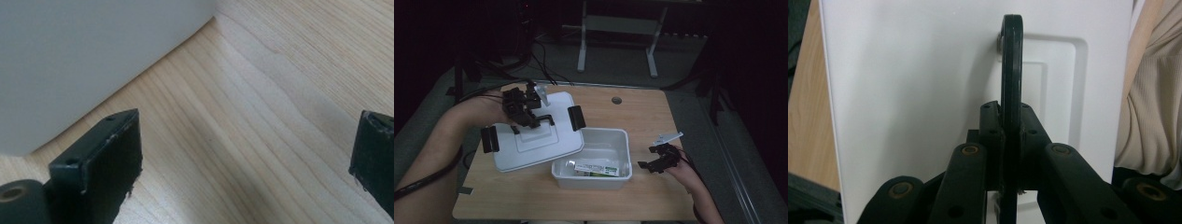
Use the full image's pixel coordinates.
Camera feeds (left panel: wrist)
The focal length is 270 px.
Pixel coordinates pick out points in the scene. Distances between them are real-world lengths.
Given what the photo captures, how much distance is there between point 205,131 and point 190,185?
3.2 centimetres

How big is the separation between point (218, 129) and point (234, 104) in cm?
1.8

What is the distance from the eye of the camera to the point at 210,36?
0.18 meters

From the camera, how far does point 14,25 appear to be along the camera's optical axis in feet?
0.33

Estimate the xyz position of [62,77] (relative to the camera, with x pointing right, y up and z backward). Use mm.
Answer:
(-64, 16, -134)

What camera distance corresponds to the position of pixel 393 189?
2.86 inches

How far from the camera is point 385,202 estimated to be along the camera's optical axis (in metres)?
0.08

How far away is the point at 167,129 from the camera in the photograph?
0.535 feet

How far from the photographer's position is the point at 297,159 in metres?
0.14

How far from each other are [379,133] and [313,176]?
69mm

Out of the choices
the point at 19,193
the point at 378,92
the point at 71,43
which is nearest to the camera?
the point at 19,193

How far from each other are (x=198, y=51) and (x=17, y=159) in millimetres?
128

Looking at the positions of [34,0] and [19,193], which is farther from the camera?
[34,0]

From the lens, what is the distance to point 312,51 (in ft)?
0.54

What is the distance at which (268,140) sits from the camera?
0.15m

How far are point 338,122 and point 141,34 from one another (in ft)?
0.39

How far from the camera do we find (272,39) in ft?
0.57

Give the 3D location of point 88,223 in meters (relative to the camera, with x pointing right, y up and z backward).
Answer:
(-0.027, -0.028, -0.069)

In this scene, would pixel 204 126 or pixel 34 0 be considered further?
pixel 204 126

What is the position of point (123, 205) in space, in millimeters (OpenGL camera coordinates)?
(-40, -51, -151)

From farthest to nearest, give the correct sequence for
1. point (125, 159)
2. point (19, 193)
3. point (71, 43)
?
1. point (71, 43)
2. point (125, 159)
3. point (19, 193)

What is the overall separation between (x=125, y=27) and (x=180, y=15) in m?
0.04

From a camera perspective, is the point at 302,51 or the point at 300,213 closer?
the point at 300,213
